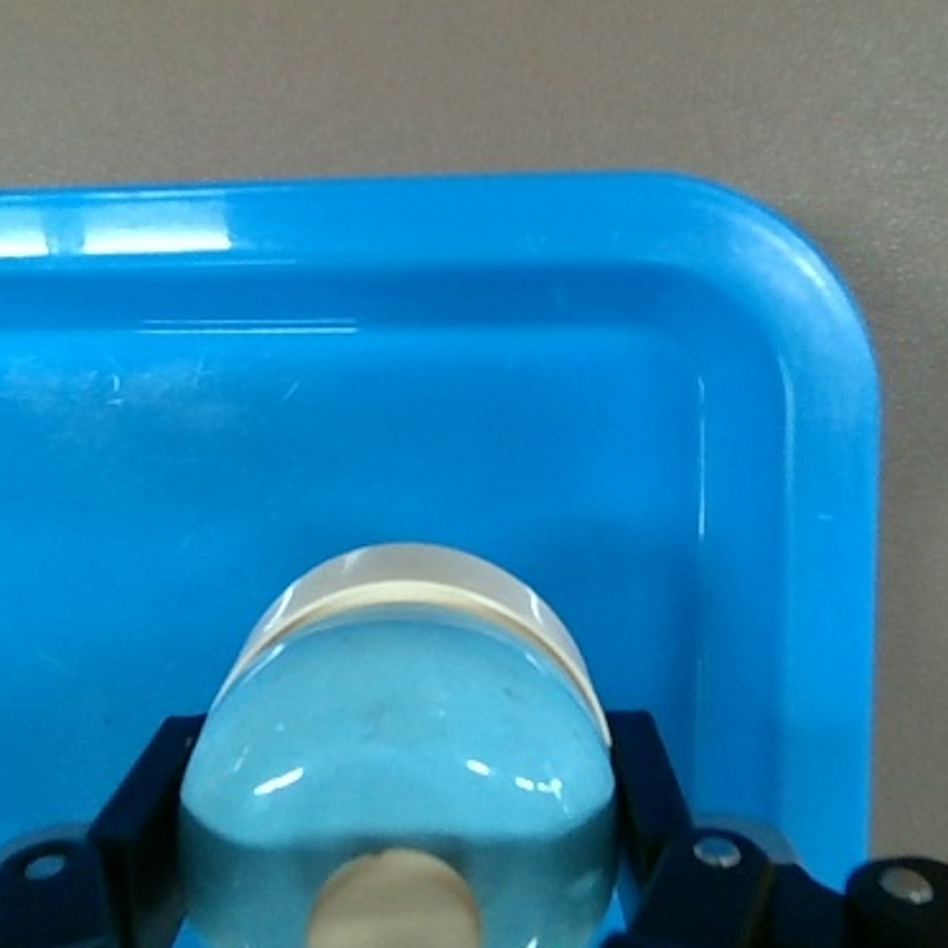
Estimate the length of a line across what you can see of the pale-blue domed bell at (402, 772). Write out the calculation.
Actual span ≈ 5.3 cm
Edges: (186, 772), (613, 772)
Span in the image = 613 - 186 = 427 px
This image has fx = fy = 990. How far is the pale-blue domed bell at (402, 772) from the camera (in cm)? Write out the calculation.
Distance = focal length · actual span / span in the image = 990 · 5.3 / 427 = 12.3 cm
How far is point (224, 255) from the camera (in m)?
0.156
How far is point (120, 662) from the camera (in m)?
0.199
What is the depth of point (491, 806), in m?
0.114
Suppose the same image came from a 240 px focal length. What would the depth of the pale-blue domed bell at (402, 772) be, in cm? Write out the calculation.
Distance = focal length · actual span / span in the image = 240 · 5.3 / 427 = 3.0 cm
